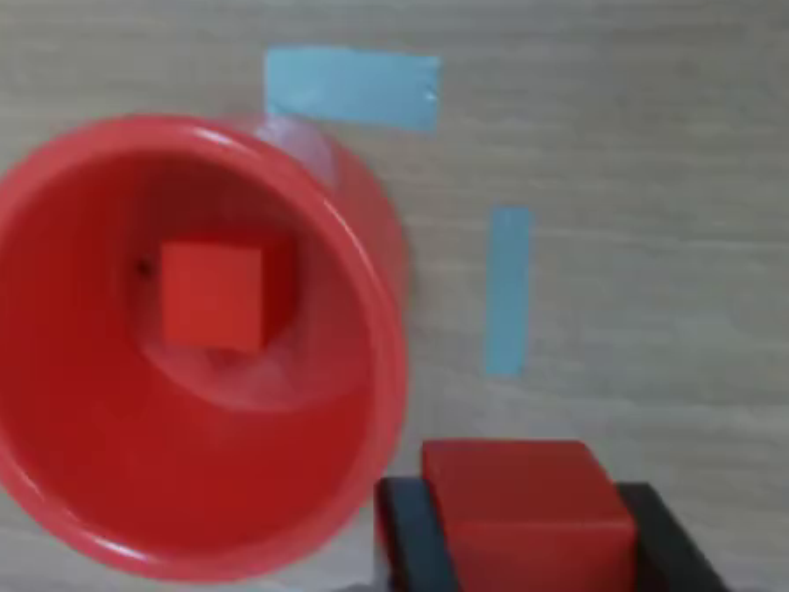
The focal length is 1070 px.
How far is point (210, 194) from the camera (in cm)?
27.6
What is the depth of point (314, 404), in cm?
27.6
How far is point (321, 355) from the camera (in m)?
0.277
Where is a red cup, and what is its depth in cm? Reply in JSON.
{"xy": [175, 460], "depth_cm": 25.8}
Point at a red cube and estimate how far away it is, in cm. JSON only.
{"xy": [226, 279], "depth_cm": 25.0}
